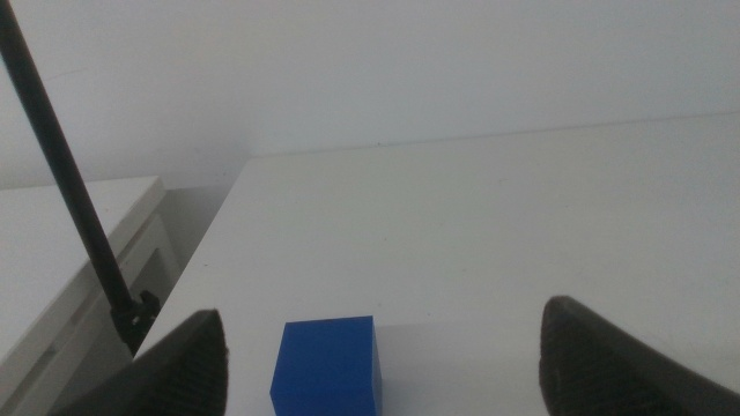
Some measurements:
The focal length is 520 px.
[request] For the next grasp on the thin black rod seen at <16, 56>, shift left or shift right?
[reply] For the thin black rod seen at <16, 56>, it's left.
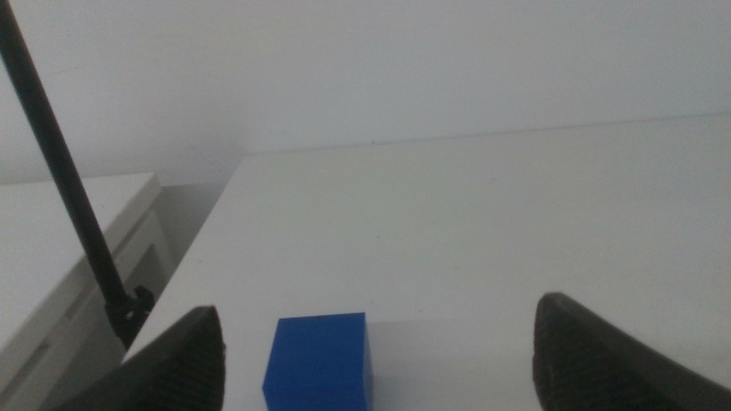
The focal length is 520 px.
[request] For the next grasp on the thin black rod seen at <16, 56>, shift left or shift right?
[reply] For the thin black rod seen at <16, 56>, it's left.
